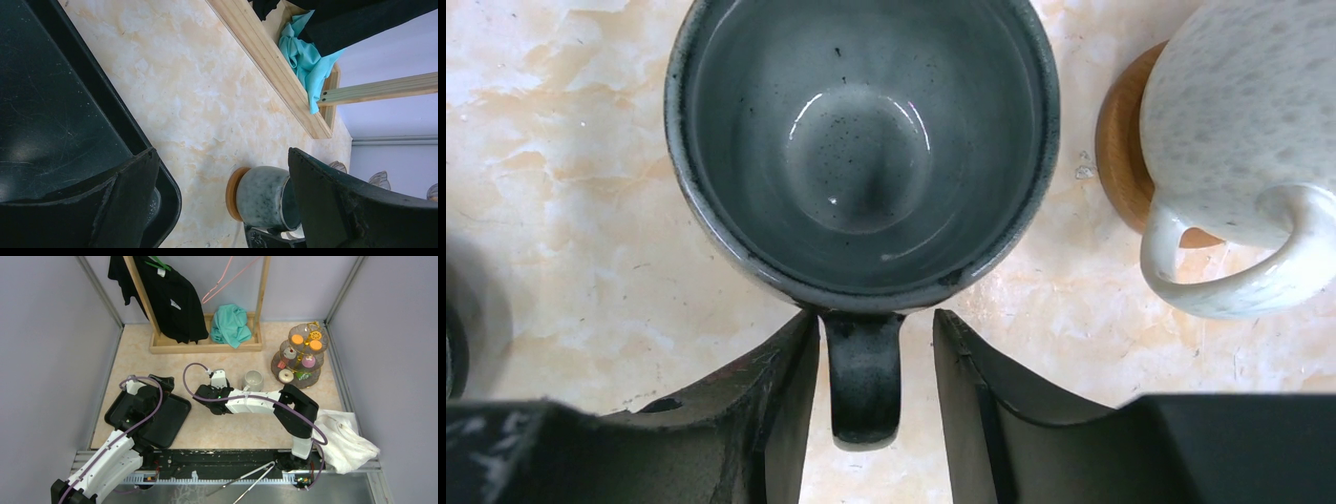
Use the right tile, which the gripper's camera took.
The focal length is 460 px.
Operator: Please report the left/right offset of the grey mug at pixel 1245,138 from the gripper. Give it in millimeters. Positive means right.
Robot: 105
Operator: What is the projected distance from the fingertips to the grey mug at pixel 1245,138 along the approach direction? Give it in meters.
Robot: 0.027
